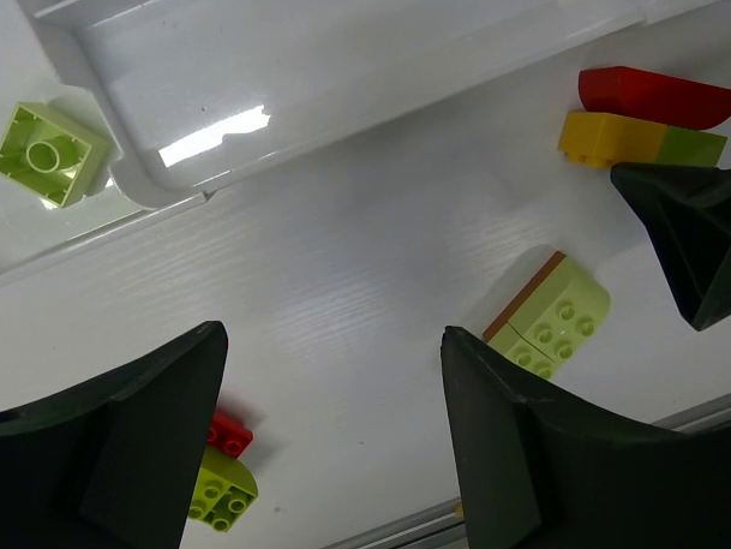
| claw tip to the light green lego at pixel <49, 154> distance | 148 mm |
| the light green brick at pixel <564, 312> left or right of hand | right |
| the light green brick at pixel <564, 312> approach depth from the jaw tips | 60 mm |
